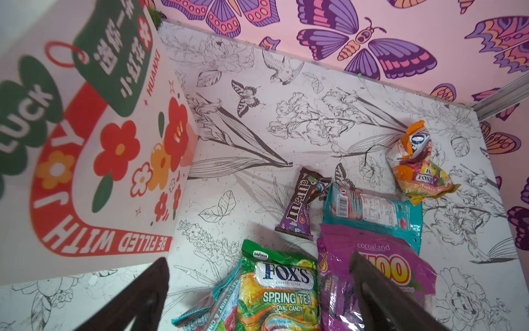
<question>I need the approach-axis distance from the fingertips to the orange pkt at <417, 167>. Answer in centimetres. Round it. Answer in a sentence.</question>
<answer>The fingertips would draw level with the orange pkt at <417, 167> after a forward move of 24 centimetres.</answer>
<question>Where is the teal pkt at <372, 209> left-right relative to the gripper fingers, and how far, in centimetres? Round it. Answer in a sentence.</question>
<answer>Measured sideways from the fingers, the position of the teal pkt at <372, 209> is 19 centimetres right.</answer>
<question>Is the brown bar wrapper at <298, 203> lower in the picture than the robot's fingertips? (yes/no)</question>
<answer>No.</answer>
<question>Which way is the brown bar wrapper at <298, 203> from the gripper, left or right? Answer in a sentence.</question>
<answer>Relative to my fingers, the brown bar wrapper at <298, 203> is on my right.</answer>
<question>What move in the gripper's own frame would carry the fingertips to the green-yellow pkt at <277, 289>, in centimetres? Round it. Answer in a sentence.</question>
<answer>In the end effector's own frame, reaching the green-yellow pkt at <277, 289> takes a move of 2 centimetres right, 18 centimetres down and 10 centimetres forward.</answer>
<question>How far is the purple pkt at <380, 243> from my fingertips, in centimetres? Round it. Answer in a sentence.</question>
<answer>The distance separating the purple pkt at <380, 243> from the fingertips is 24 centimetres.</answer>
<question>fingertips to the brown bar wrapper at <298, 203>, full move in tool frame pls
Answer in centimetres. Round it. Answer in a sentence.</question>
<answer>The hand-frame displacement from the fingertips to the brown bar wrapper at <298, 203> is 6 centimetres right, 11 centimetres down and 19 centimetres forward.</answer>
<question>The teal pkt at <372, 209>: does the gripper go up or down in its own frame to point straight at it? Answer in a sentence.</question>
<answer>In the gripper's frame, pointing straight at the teal pkt at <372, 209> requires the gripper to move down.</answer>
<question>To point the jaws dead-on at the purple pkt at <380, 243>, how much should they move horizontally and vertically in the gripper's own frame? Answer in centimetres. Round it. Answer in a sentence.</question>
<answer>The in-plane displacement from the gripper axis to the purple pkt at <380, 243> amounts to 17 centimetres right and 12 centimetres down.</answer>
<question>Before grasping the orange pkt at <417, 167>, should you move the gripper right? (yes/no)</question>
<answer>Yes.</answer>
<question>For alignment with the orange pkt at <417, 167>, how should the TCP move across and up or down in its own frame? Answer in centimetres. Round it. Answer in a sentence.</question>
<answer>To line the gripper up with the orange pkt at <417, 167> in its own frame, it should move 29 centimetres right and 7 centimetres down.</answer>
